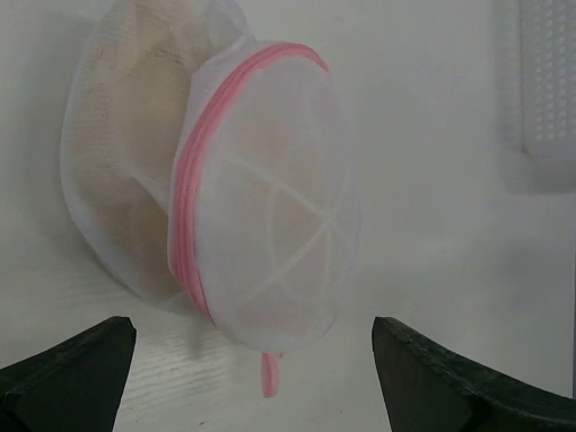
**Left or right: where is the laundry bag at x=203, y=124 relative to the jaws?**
It's left for the laundry bag at x=203, y=124.

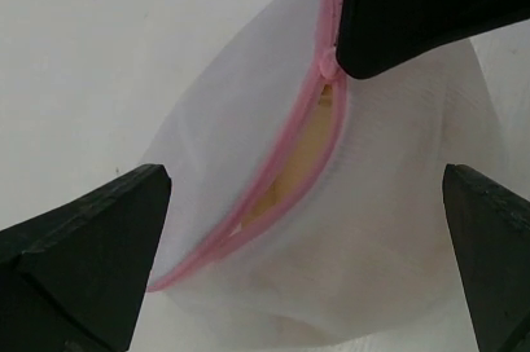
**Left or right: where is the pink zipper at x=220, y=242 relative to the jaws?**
It's left for the pink zipper at x=220, y=242.

